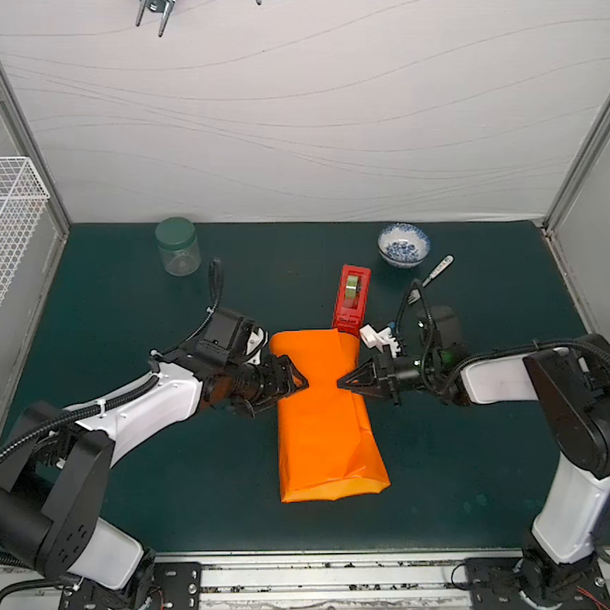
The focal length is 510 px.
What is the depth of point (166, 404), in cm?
57.9
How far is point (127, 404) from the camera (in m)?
0.534
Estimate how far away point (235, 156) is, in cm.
111.8
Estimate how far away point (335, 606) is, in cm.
74.1
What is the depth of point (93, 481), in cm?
44.4
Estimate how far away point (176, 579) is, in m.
0.757
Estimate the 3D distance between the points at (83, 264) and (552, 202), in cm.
111.9
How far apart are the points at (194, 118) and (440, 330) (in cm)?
64.4
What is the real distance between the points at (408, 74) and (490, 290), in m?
0.487
